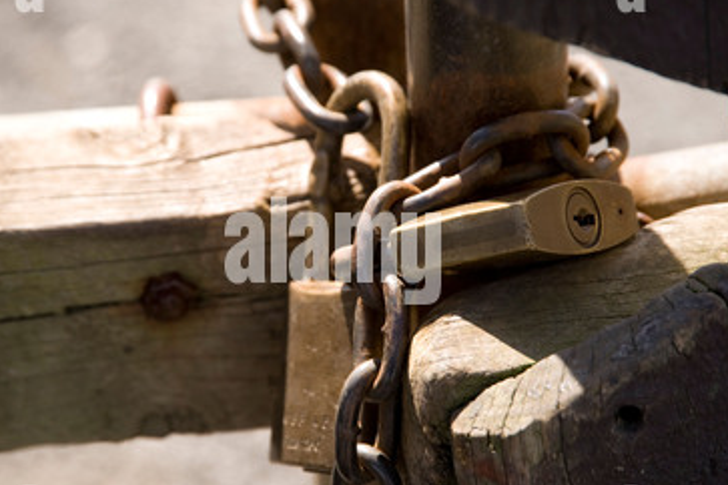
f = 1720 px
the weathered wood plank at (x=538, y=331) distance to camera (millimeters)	387
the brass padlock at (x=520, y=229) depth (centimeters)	38.8
